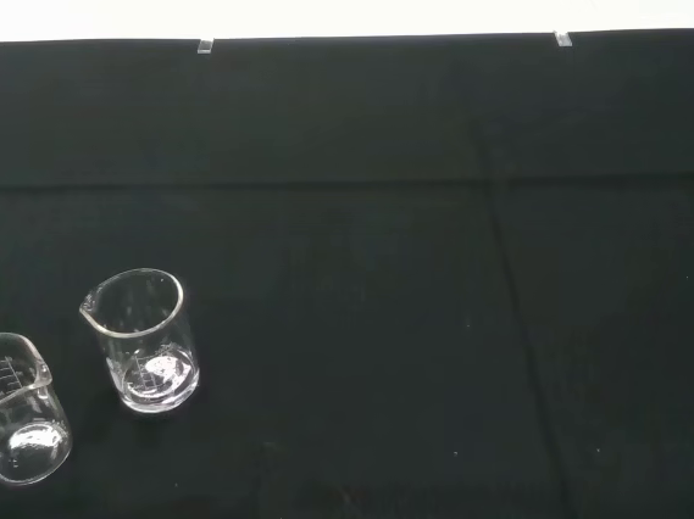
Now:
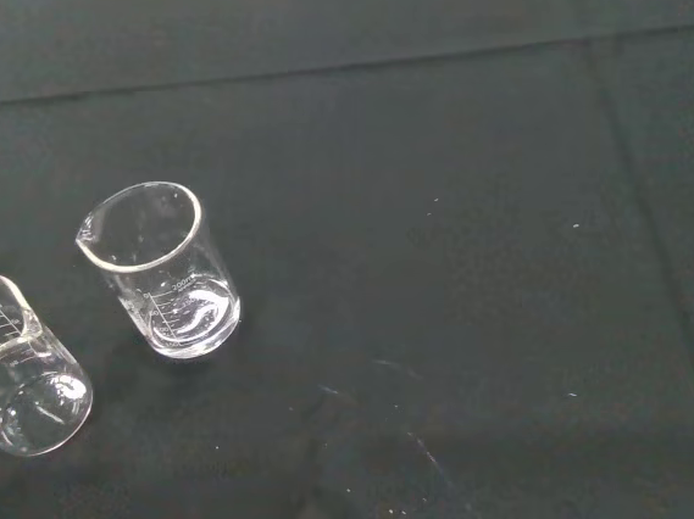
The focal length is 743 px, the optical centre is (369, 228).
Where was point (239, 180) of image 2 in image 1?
[203, 270]
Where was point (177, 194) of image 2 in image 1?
[163, 279]
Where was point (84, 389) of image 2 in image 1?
[66, 433]
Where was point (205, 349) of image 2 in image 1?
[167, 406]
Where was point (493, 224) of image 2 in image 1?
[406, 321]
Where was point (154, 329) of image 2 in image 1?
[128, 387]
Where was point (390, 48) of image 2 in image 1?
[334, 171]
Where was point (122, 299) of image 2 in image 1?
[110, 360]
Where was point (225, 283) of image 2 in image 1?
[188, 354]
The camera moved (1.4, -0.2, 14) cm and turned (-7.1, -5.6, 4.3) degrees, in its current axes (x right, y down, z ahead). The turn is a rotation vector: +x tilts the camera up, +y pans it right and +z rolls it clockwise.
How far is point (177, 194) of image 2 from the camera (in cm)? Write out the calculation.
In image 1: (163, 279)
Lens distortion: small
Corrected for the turn = (163, 279) rotated by (7.1, 5.6, -4.3) degrees = (241, 199)
Parallax in x = 241 - 177 = 64 px
Pixels from centre = 241 - 369 = -128 px
Depth = (focal length × move right - pixels from centre × move ahead) / parallax = (743 × 1.4 - (-128) × 14) / 64 = (1040.2 - (-1792)) / 64 = 2832.2 / 64 = 44.3 cm
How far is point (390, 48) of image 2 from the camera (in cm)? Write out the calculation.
In image 1: (334, 171)
Lens distortion: small
Corrected for the turn = (334, 171) rotated by (7.1, 5.6, -4.3) degrees = (399, 77)
Parallax in y = 77 - 48 = 29 px
Pixels from centre = 77 - 228 = -151 px
Depth = (focal length × move down - pixels from centre × move ahead) / parallax = (743 × (-0.2) - (-151) × 14) / 29 = (-148.6 - (-2114)) / 29 = 1965.4 / 29 = 67.8 cm
